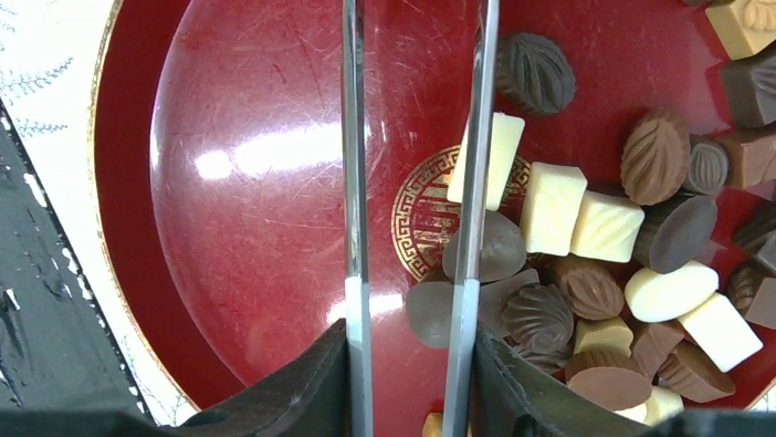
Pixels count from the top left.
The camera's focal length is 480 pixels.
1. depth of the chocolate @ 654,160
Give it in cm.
Approx. 17.7 cm
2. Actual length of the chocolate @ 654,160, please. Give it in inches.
Approx. 1.4 in
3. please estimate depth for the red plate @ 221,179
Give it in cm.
Approx. 20.4 cm
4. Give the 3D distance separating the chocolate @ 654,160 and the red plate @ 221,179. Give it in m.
Approx. 0.174 m
